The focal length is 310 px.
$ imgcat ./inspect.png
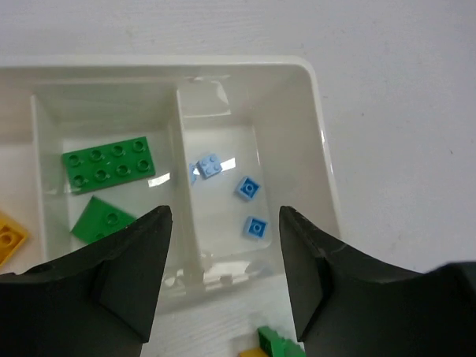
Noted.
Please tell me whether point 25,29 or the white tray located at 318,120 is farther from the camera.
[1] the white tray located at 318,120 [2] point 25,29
[2] point 25,29
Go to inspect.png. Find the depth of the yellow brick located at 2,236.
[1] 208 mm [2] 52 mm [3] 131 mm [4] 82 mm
[1] 208 mm
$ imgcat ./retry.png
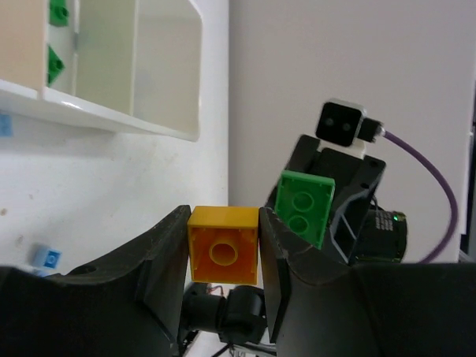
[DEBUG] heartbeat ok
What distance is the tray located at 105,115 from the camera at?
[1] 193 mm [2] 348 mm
[1] 193 mm
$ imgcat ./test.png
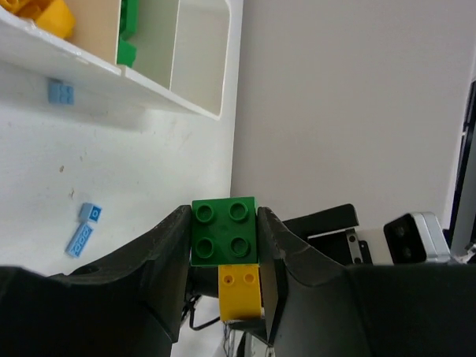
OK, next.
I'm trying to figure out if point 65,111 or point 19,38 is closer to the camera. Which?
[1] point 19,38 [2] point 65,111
[1] point 19,38
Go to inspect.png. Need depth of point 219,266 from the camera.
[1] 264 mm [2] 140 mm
[1] 264 mm
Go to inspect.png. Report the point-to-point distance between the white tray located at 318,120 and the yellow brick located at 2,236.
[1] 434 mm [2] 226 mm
[2] 226 mm
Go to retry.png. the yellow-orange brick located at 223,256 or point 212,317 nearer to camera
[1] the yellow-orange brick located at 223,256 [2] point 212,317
[1] the yellow-orange brick located at 223,256
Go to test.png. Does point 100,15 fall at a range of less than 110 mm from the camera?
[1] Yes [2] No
[2] No
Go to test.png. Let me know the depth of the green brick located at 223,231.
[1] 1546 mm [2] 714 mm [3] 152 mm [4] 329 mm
[3] 152 mm
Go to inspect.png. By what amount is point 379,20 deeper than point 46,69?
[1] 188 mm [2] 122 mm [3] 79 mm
[1] 188 mm
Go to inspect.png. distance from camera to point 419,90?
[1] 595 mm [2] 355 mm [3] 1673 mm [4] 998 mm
[2] 355 mm
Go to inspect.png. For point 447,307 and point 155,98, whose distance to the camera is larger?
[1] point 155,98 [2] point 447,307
[1] point 155,98
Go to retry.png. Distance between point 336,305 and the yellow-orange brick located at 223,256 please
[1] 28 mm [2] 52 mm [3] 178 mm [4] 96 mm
[4] 96 mm
